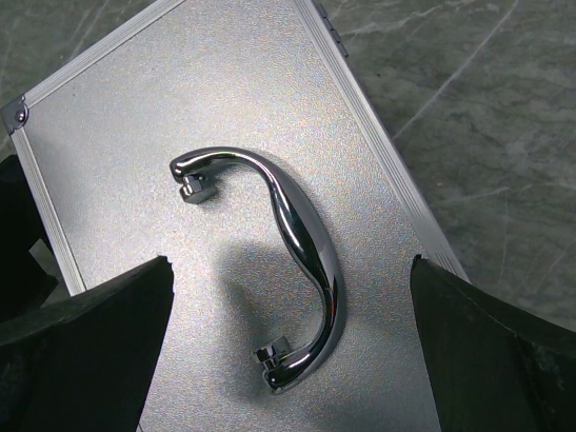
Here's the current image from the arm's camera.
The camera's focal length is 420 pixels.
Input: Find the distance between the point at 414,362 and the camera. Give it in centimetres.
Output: approximately 15.0 cm
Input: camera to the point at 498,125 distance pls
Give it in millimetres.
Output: approximately 290 mm
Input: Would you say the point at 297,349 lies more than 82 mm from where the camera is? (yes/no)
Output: yes
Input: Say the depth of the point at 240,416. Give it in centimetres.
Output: approximately 16.6 cm
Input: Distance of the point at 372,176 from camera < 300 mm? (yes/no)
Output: yes
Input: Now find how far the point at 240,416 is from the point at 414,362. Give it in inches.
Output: approximately 2.9 in
